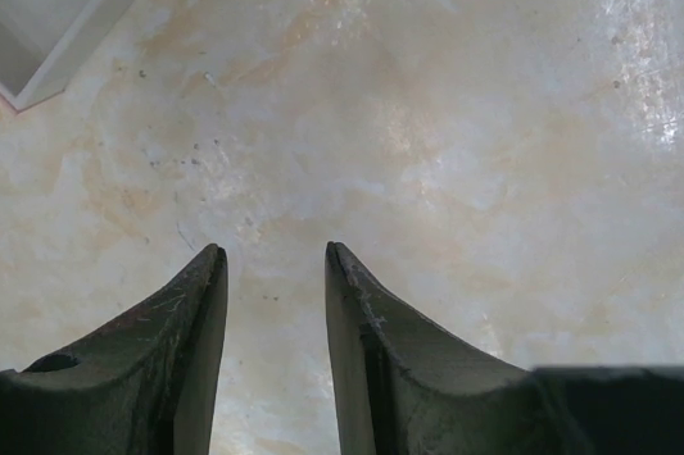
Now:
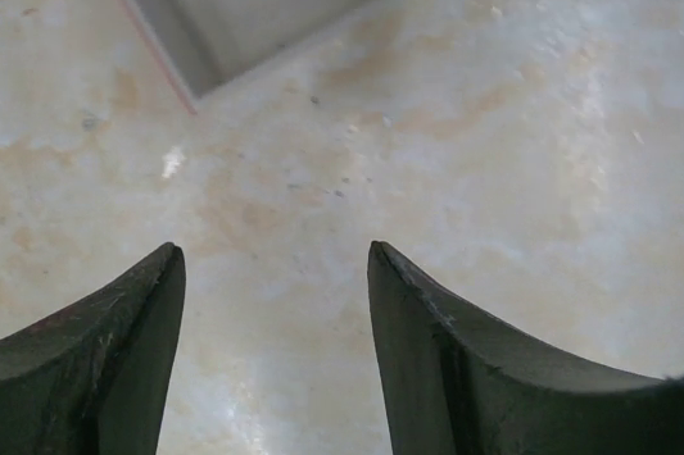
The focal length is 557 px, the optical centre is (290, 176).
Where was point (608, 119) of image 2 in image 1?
[416, 24]
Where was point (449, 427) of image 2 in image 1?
on the gripper
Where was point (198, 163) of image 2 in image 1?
[69, 159]
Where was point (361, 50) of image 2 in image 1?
[163, 13]
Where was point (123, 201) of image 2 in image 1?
[23, 210]
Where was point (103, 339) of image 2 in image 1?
on the gripper
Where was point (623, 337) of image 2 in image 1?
[515, 256]
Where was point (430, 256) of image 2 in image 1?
[298, 207]
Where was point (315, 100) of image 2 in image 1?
[142, 73]
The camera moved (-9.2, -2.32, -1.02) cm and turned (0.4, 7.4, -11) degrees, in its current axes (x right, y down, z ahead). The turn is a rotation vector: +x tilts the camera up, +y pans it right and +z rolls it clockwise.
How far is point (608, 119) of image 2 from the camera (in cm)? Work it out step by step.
Same point in image 1: (416, 24)
Lens distortion: small
With the camera's turn undone = (416, 24) rotated by (-0.4, -7.4, 11) degrees = (368, 51)
Parallax in x = 368 - 608 = -240 px
Pixels from centre = 368 - 290 = 78 px
Depth = (focal length * move right - pixels from centre * move ahead) / parallax = (557 * (-9.2) - 78 * (-1.02)) / (-240) = (-5124.4 - (-79.56)) / (-240) = -5044.84 / (-240) = 21.0 cm
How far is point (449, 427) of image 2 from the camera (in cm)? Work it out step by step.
Same point in image 1: it moves with the camera, so can't triangulate
Estimated depth ~ 7.8 cm
